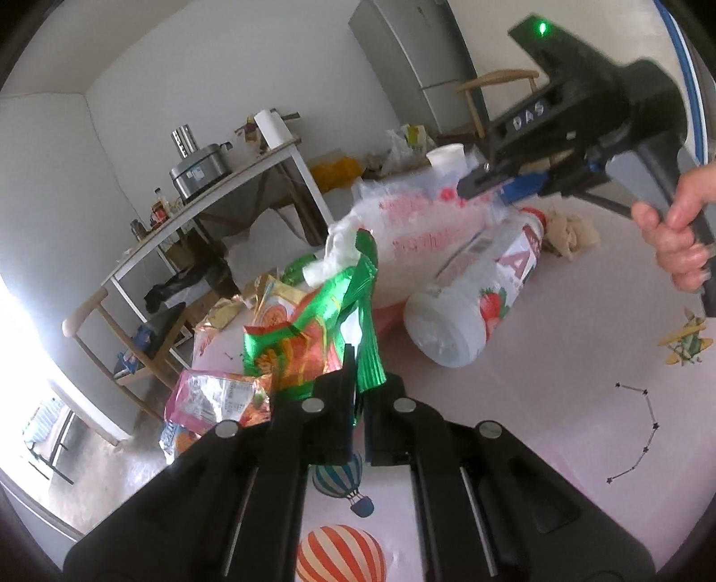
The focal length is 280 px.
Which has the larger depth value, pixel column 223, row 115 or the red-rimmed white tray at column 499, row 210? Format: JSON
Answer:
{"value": null}
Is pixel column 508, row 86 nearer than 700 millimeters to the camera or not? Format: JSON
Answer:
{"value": false}
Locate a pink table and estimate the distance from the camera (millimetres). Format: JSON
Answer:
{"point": [582, 358], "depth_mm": 165}
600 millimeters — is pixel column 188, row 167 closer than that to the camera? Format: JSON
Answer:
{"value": false}
